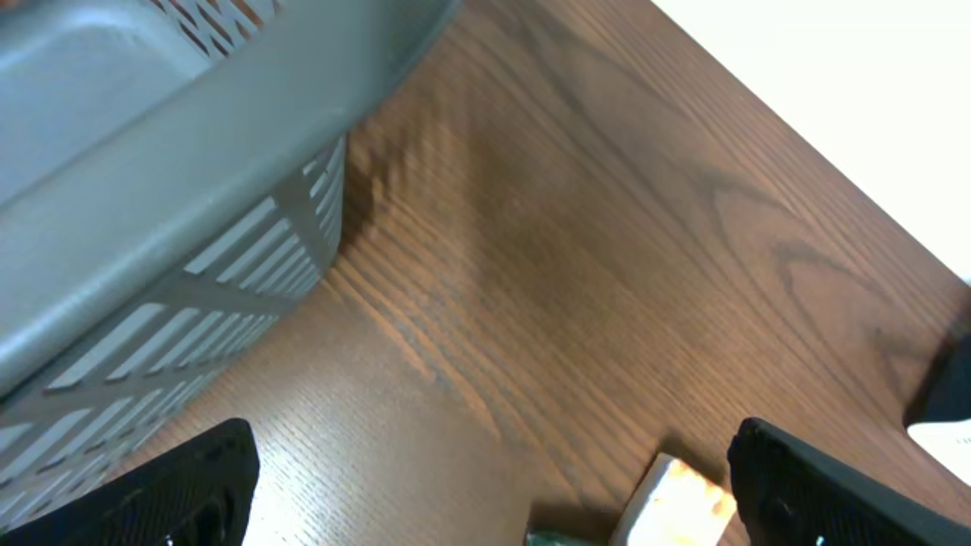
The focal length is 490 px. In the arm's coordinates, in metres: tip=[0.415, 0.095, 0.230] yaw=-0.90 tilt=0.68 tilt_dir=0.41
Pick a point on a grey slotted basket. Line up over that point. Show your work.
Grey slotted basket: pixel (152, 181)
Where the gripper would land: (412, 394)
Offset right in the image ≈ -0.057 m
Offset up in the image ≈ 0.044 m
Image right, in the arm's axes = (cos(yaw), sin(yaw)) = (cos(-0.90), sin(-0.90)) = (0.622, -0.783)
Image up, in the arm's axes = (-sin(yaw), cos(yaw)) = (0.783, 0.622)
Move = offset right × image right + offset up × image up = -0.057 × (0.622, -0.783) + 0.044 × (0.783, 0.622) = (-0.001, 0.072) m
New position = tip + move = (0.415, 0.095) + (-0.001, 0.072) = (0.414, 0.167) m
Length of the move = √((-0.001)² + 0.072²) = 0.072 m
Lined up before the move (within 0.02 m)? 0.072 ≥ 0.02, so no
